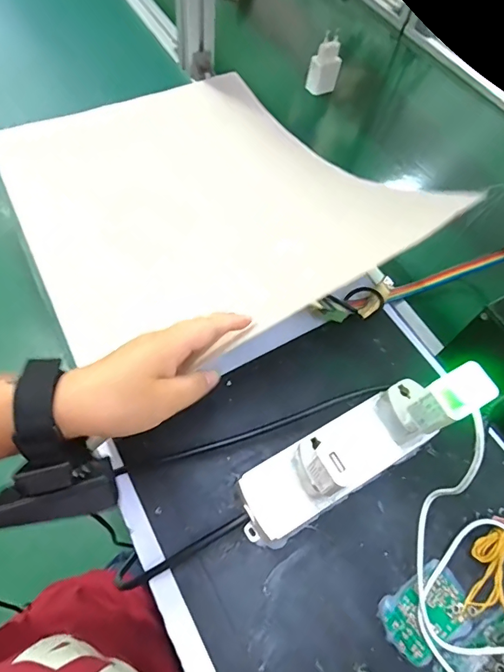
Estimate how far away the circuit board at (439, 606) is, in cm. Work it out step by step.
Edge pixels: (387, 641), (460, 584)
Physical size ≈ 6.7 cm
Size in the image = √((460 - 387)² + (641 - 584)²) = 93 px
Focal length ≈ 430 px
Depth = focal length · physical size / size in the image = 430 · 6.7 / 93 = 31.0 cm
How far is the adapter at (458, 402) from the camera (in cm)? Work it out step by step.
Edge pixels: (409, 425), (487, 375)
Physical size ≈ 6.1 cm
Size in the image = √((487 - 409)² + (425 - 375)²) = 93 px
Depth = focal length · physical size / size in the image = 430 · 6.1 / 93 = 28.2 cm
